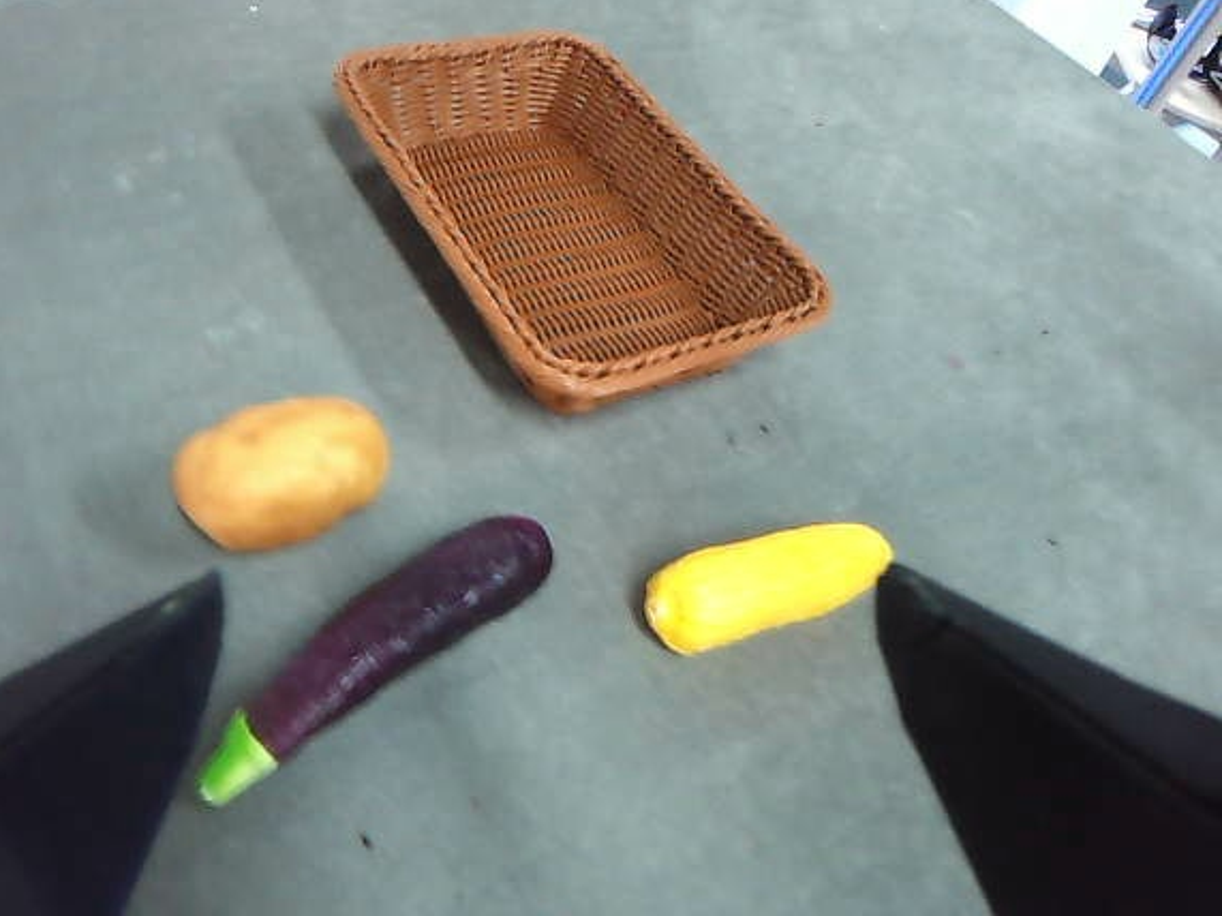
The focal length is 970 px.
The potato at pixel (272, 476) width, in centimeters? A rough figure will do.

6 cm

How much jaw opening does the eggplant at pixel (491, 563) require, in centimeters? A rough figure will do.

3 cm

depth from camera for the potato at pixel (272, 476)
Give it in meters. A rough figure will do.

0.40 m

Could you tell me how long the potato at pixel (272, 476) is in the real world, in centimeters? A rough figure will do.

9 cm

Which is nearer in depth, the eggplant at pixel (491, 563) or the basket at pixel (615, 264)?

the eggplant

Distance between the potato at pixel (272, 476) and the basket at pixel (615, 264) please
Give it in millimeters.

285 mm

